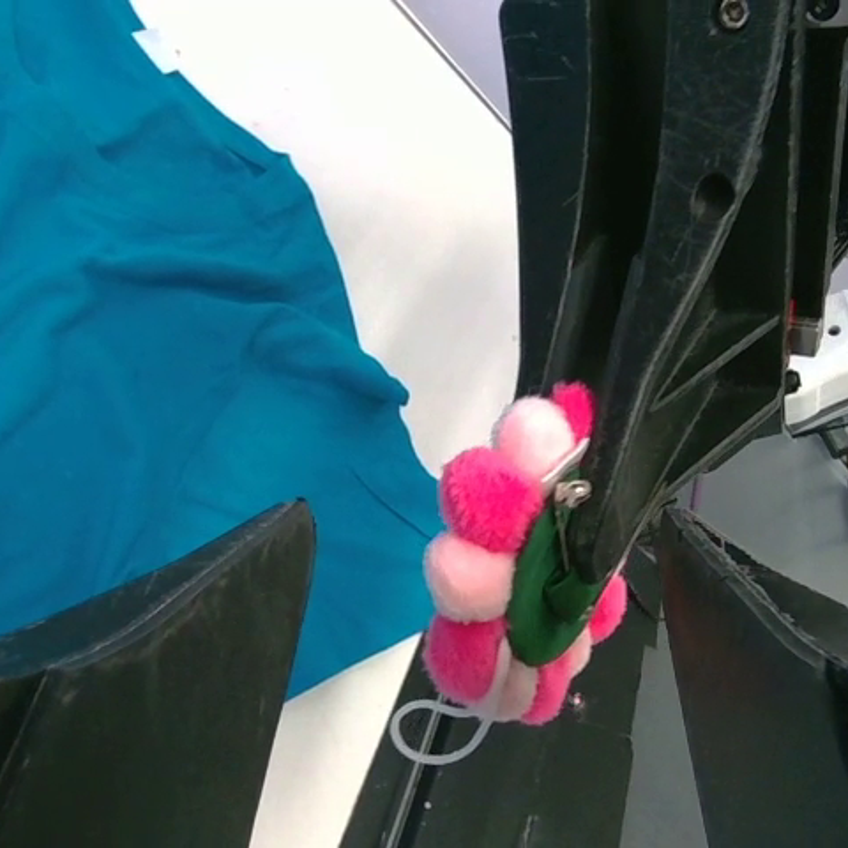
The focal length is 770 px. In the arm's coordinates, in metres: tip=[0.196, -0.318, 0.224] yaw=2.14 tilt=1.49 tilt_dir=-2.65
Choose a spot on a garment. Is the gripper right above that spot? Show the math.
Garment: pixel (48, 242)
Where the gripper would land: (483, 520)
Gap right in the picture ≈ -0.078 m
Gap up in the picture ≈ 0.175 m
Picture right, in the arm's axes = (cos(yaw), sin(yaw)) = (cos(2.14), sin(2.14)) = (-0.539, 0.842)
Picture up, in the arm's axes = (-sin(yaw), cos(yaw)) = (-0.842, -0.539)
Move = gap right · picture right + gap up · picture up = -0.078 · (-0.539, 0.842) + 0.175 · (-0.842, -0.539) = (-0.105, -0.160) m
Target = tip + move = (0.196, -0.318) + (-0.105, -0.160) = (0.091, -0.478) m
Distance to move = √((-0.105)² + (-0.160)²) = 0.191 m
Lined up (within 0.02 m)? 0.191 ≥ 0.02, so no
